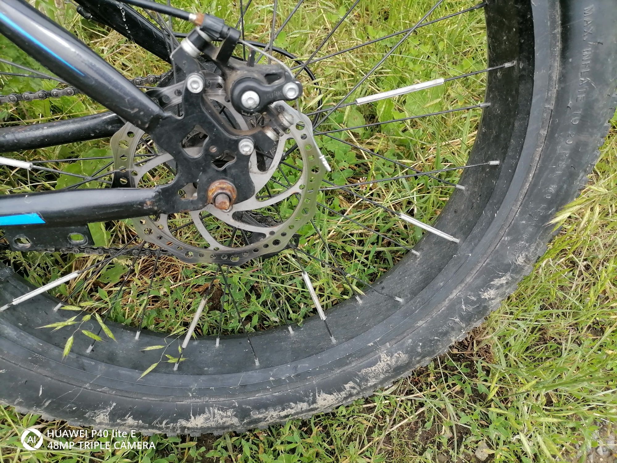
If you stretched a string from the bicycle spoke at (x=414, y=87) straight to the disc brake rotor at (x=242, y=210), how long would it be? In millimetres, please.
170
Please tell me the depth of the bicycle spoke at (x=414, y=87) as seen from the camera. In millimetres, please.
495
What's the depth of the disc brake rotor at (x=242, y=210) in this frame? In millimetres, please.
503
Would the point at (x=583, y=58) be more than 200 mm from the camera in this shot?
yes
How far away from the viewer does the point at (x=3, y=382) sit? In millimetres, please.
492
